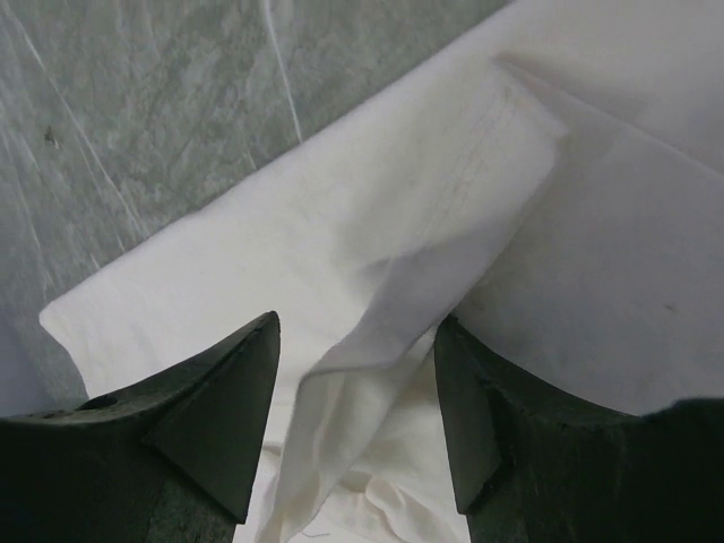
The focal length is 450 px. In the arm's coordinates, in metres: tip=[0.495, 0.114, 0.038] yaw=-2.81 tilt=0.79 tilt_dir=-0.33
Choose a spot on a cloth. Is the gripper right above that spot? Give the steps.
Cloth: pixel (528, 187)
Where the gripper would land: (376, 310)
Error right in the picture ≈ 0.044 m
Error up in the picture ≈ 0.049 m
Picture right, in the arm's axes = (cos(yaw), sin(yaw)) = (cos(-2.81), sin(-2.81)) = (-0.946, -0.326)
Picture up, in the arm's axes = (-sin(yaw), cos(yaw)) = (0.326, -0.946)
Move = error right × picture right + error up × picture up = 0.044 × (-0.946, -0.326) + 0.049 × (0.326, -0.946) = (-0.026, -0.061) m
Goal = tip + move = (0.495, 0.114) + (-0.026, -0.061) = (0.469, 0.053) m
Distance to move = √((-0.026)² + (-0.061)²) = 0.066 m
Lined up (within 0.02 m)? 0.066 ≥ 0.02, so no
